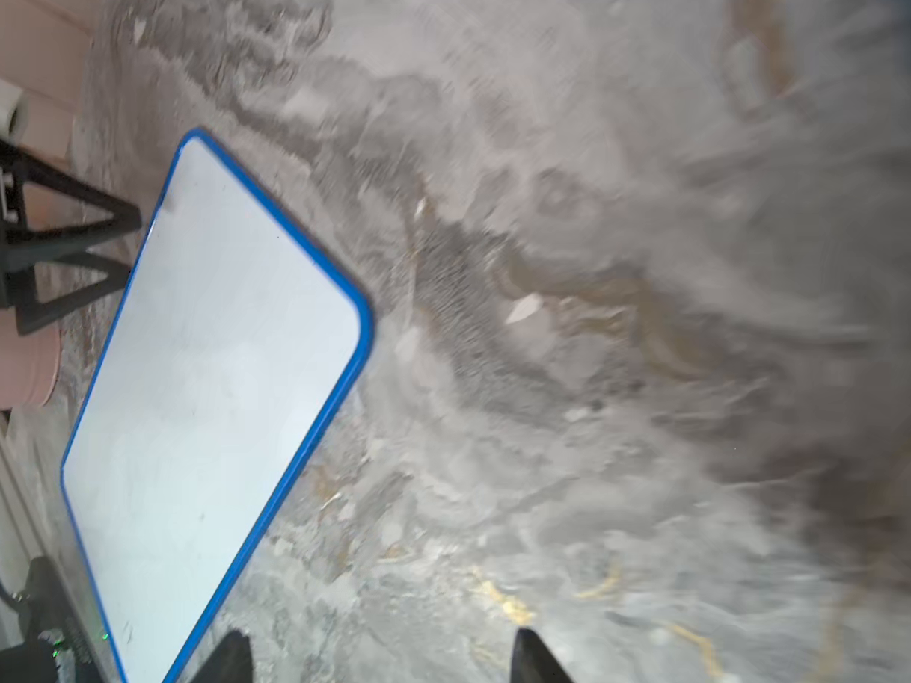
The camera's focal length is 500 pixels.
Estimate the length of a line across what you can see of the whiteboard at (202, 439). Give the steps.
Real size ≈ 30.8 cm
Endpoints: (118, 666), (286, 216)
Size in pixels = sqrt((286 - 118)^2 + (666 - 216)^2) = 480 px
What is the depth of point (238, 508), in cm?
27.6
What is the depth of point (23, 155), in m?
0.260
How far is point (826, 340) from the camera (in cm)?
12.6
